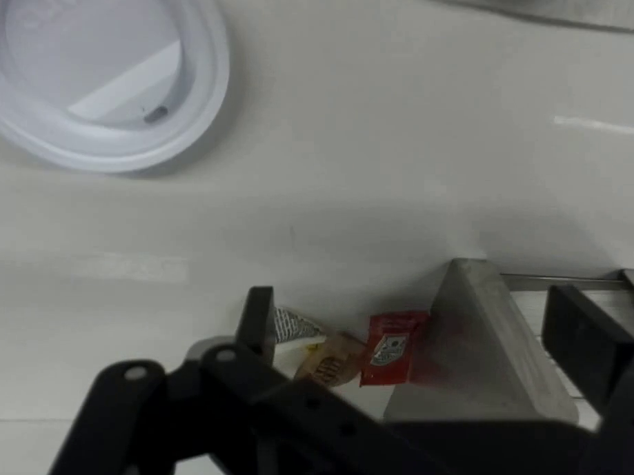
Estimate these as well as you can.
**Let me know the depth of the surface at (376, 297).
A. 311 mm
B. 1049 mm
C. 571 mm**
A

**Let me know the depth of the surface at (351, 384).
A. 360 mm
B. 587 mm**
A

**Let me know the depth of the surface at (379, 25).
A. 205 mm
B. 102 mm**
A

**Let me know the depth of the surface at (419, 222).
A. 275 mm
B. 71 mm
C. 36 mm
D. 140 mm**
A

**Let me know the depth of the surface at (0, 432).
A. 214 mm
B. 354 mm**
B

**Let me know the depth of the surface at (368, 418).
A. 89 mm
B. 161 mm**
A

